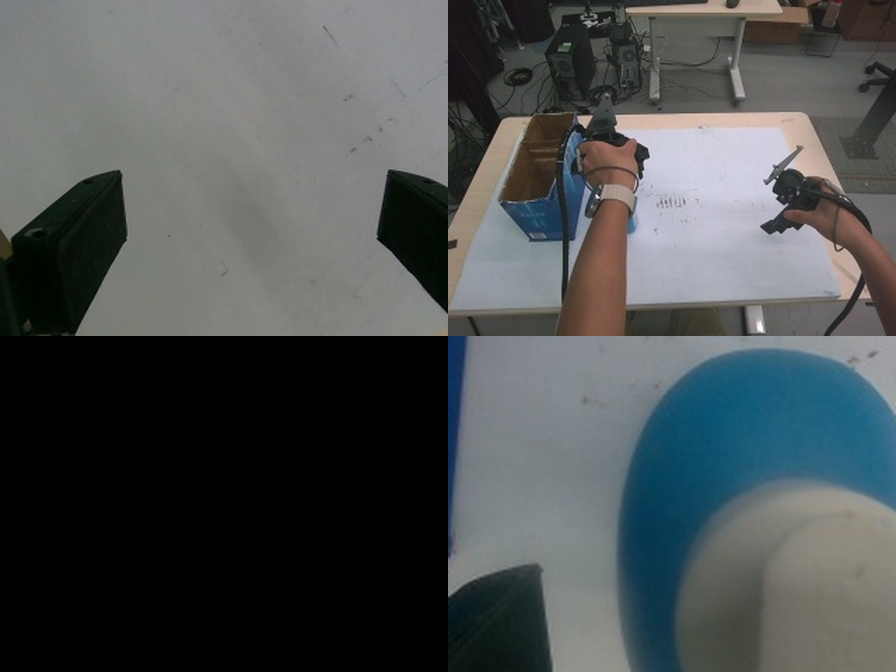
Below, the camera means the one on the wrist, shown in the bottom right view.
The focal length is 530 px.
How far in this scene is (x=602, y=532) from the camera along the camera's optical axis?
25.0 centimetres

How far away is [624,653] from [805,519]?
223 millimetres

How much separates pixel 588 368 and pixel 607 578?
0.095 metres

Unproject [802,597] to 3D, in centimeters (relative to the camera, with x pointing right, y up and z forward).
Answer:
(1.3, -0.9, 5.1)

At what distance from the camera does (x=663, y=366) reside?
23.9 cm

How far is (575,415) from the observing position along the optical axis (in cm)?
24.3

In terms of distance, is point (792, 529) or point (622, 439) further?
point (622, 439)

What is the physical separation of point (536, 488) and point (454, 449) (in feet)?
0.122

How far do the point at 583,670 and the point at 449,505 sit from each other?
3.92 inches

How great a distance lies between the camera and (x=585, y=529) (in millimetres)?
250

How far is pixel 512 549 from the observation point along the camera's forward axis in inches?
9.92

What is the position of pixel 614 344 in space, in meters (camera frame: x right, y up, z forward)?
(-0.024, 0.068, 0.238)

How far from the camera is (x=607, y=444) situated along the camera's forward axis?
0.801ft

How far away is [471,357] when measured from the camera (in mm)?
239

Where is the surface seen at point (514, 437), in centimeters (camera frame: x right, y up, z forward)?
(-6.8, 2.9, 24.4)

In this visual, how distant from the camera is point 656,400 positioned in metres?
0.241

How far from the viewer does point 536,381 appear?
9.46 inches

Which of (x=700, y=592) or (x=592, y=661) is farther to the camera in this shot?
(x=592, y=661)

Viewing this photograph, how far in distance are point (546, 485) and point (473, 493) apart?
33 millimetres

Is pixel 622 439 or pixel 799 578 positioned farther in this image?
pixel 622 439
